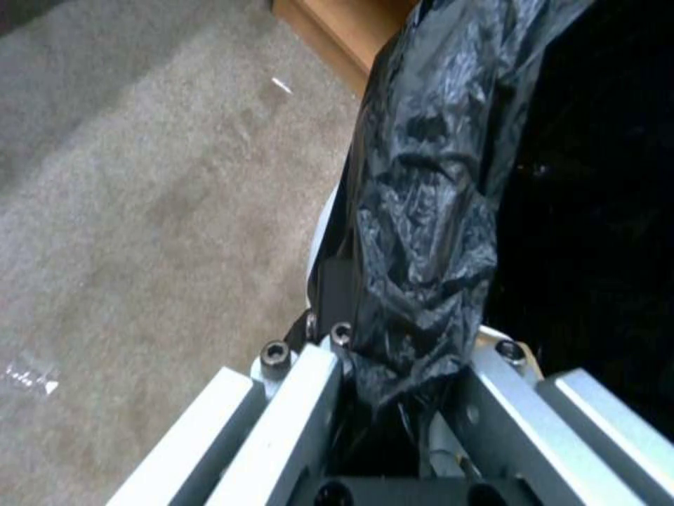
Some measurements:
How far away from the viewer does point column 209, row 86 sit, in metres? About 0.631 metres.
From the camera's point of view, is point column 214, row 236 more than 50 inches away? no
